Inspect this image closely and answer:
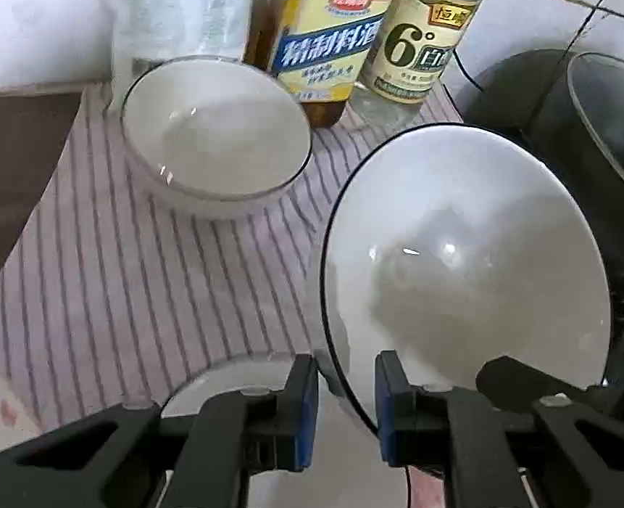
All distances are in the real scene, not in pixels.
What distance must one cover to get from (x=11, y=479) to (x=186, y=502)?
2.7cm

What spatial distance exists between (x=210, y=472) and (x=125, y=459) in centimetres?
1.4

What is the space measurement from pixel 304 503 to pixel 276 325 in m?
0.11

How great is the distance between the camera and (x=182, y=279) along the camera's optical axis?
1.055 feet

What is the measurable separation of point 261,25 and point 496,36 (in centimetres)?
25.4

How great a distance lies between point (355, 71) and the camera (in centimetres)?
38.8

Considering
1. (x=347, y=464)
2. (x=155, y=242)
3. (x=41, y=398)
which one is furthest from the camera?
(x=155, y=242)

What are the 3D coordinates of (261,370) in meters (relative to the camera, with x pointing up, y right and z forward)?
(-0.066, -0.029, 0.303)

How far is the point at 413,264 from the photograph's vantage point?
19.8cm

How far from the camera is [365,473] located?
0.911ft

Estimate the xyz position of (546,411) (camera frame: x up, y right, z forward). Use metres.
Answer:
(-0.029, 0.043, 0.090)

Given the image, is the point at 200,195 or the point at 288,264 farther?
the point at 288,264

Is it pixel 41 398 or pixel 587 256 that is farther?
pixel 41 398

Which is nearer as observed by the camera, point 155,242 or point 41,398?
point 41,398

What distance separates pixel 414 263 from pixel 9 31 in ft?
1.09

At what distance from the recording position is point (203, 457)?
78 millimetres

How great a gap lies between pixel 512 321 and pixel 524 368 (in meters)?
0.02

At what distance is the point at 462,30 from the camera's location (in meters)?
0.38

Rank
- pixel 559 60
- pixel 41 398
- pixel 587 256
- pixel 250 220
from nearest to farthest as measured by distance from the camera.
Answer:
1. pixel 587 256
2. pixel 41 398
3. pixel 250 220
4. pixel 559 60

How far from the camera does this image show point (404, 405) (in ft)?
0.35

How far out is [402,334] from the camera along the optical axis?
188mm

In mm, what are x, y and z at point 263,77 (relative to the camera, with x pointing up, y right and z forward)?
(120, -34, 355)

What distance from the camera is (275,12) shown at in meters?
0.35
